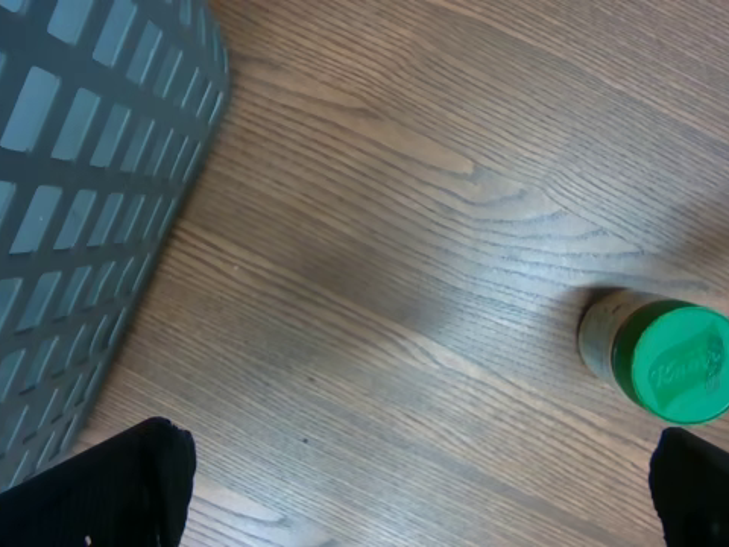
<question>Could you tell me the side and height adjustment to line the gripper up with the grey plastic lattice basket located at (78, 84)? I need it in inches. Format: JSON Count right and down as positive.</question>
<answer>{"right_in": -4.5, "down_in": -2.3}</answer>
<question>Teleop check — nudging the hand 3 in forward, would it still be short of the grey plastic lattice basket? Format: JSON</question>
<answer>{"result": true}</answer>
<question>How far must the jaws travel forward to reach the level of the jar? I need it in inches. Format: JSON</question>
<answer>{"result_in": 5.8}</answer>
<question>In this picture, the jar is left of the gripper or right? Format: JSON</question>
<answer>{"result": "right"}</answer>
